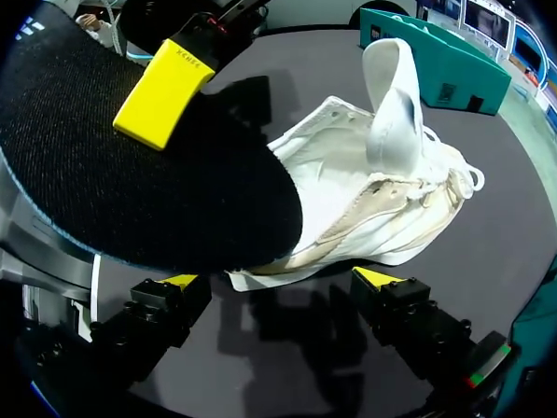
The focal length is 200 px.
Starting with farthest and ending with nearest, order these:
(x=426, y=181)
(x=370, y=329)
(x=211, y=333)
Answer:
(x=211, y=333) → (x=370, y=329) → (x=426, y=181)

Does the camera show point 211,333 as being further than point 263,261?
Yes

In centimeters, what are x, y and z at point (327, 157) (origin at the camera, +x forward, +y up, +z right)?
(15.5, 4.2, 4.0)

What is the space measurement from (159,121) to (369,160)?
0.270 feet

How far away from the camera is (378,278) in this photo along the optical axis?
9.5 centimetres

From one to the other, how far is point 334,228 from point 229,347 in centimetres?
15.9

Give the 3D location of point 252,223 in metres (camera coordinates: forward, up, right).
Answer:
(0.078, -0.006, -0.010)

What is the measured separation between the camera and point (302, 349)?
0.14 metres

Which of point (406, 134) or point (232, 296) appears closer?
point (406, 134)

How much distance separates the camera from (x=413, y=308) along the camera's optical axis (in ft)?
0.20

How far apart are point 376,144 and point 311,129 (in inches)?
2.67

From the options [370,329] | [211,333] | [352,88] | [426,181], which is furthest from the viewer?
[352,88]

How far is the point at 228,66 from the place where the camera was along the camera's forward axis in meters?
0.45

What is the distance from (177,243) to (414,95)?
0.334 ft

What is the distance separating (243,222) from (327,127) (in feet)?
0.31

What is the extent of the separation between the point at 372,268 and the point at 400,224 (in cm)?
6.7

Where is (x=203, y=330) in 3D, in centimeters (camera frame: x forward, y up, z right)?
(16.5, -12.6, -7.7)

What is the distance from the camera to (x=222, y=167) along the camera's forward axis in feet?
0.25

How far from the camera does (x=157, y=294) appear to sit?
63 millimetres

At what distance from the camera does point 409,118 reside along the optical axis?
6.2cm

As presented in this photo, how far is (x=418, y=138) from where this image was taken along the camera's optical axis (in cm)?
7.5

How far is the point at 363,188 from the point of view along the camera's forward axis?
83mm

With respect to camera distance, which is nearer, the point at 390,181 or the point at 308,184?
the point at 390,181
